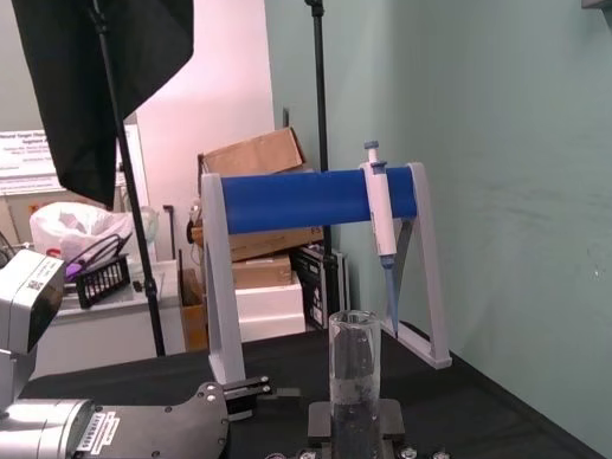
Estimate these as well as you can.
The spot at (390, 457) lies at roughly 14.7 cm from the camera.
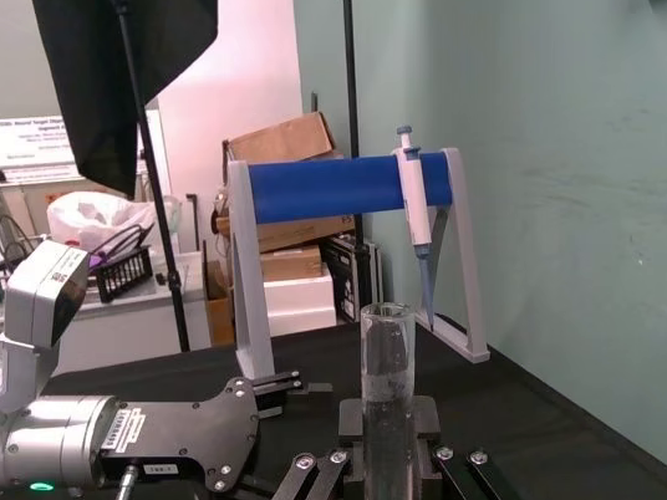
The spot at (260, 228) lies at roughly 182.2 cm from the camera.
